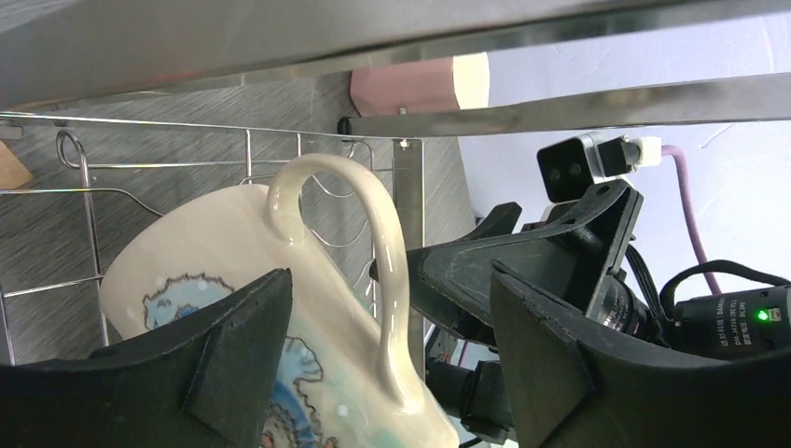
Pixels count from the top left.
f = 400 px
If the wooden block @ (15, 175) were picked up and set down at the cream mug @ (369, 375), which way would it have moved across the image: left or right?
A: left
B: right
B
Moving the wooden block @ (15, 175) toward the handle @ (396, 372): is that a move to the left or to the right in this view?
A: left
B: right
B
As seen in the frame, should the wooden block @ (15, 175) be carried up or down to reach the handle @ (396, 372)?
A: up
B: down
B
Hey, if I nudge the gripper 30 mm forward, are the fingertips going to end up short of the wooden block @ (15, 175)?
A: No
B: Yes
B
